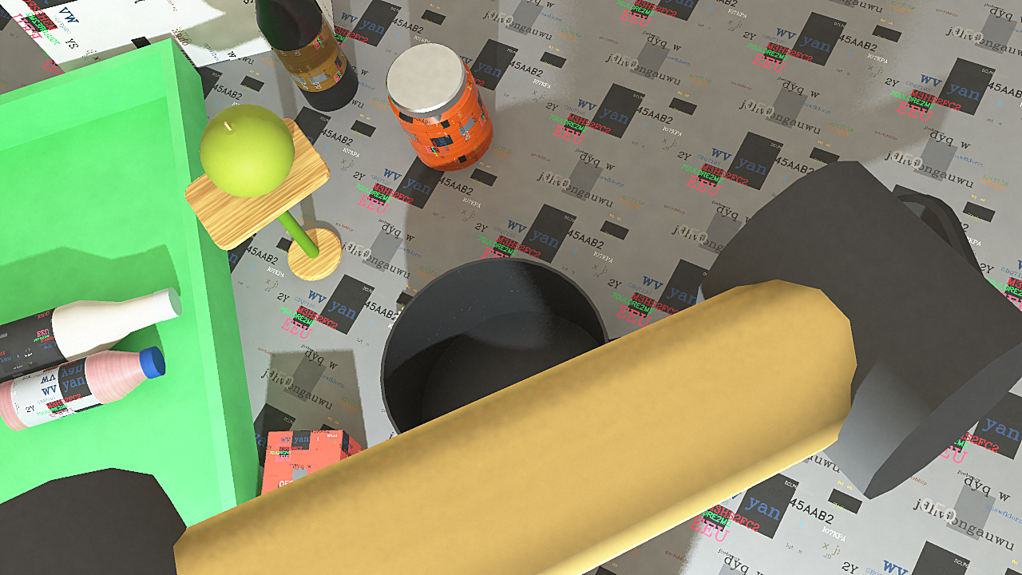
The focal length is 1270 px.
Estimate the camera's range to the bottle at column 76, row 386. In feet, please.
around 4.0 ft
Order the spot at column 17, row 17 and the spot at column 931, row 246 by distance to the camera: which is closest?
the spot at column 931, row 246
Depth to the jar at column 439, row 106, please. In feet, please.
around 3.9 ft
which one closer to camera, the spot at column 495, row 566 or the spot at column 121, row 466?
the spot at column 495, row 566
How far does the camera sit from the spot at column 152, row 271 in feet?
around 4.3 ft
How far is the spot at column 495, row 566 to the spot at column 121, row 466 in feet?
around 2.8 ft
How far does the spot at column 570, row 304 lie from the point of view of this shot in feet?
around 3.8 ft
